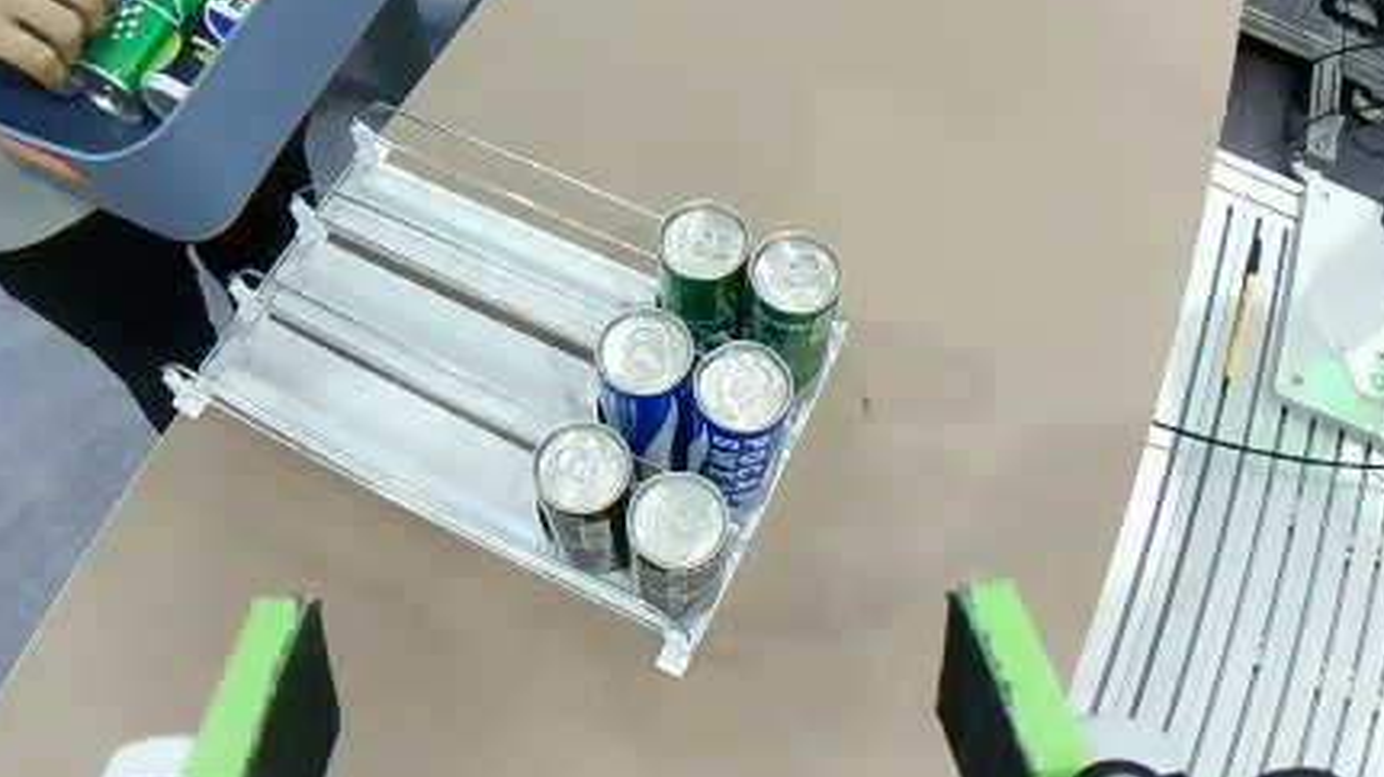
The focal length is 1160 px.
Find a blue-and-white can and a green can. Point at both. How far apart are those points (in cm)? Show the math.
Blue-and-white can: pixel (647, 348), depth ≈ 60.3 cm
Green can: pixel (139, 36), depth ≈ 58.5 cm
Gap across the image ≈ 32.3 cm
Depth gap = 60.3 - 58.5 = 1.8 cm
Distance = sqrt(gap across the image^2 + depth gap^2) = sqrt(32.3^2 + 1.8^2) = 32.4 cm
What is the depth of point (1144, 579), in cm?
80.1
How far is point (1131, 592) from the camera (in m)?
0.795
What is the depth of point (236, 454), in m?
0.724
